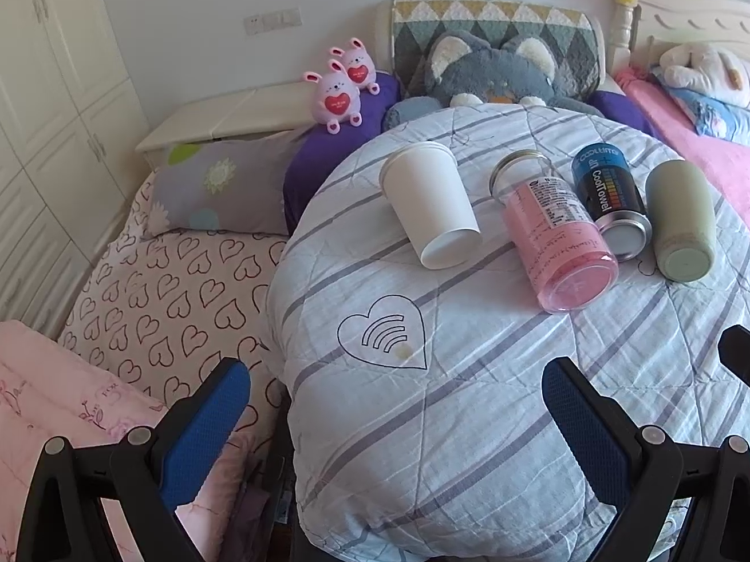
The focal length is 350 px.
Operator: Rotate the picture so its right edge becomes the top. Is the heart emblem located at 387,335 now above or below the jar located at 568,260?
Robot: below
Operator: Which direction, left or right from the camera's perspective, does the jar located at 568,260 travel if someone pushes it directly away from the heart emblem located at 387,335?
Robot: right
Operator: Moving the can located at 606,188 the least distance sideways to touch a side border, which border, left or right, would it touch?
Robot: right
